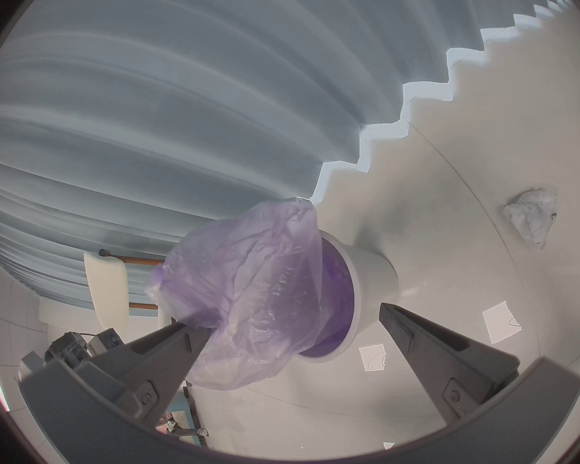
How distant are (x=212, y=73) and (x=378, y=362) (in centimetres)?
74.4

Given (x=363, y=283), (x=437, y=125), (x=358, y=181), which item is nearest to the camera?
(x=363, y=283)

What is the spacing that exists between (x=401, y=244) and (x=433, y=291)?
5.18 inches

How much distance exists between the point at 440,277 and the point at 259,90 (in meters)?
0.536

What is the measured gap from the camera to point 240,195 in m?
0.622

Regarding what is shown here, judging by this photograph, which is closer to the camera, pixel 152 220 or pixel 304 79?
pixel 304 79

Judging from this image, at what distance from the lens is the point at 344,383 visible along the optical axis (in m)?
0.416

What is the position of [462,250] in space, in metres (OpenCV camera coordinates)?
(0.351, 0.042, 0.261)

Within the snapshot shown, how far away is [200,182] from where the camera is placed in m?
0.525

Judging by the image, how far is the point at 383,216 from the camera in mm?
421

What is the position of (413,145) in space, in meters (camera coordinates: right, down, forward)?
(0.322, -0.227, 0.364)

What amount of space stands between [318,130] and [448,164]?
32.6cm

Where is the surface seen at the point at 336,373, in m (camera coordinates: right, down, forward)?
(0.135, 0.441, 0.448)

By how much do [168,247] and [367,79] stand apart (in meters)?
0.966

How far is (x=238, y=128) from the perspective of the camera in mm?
418

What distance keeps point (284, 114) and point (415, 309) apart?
0.537 meters

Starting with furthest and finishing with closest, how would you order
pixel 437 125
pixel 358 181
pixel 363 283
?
pixel 358 181, pixel 437 125, pixel 363 283

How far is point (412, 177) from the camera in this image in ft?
1.204

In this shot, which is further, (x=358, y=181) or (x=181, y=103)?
(x=358, y=181)

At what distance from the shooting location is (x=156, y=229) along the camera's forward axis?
0.579 meters

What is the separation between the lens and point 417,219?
0.351 meters

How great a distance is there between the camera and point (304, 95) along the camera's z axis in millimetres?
326

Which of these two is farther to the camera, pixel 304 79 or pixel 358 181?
pixel 358 181
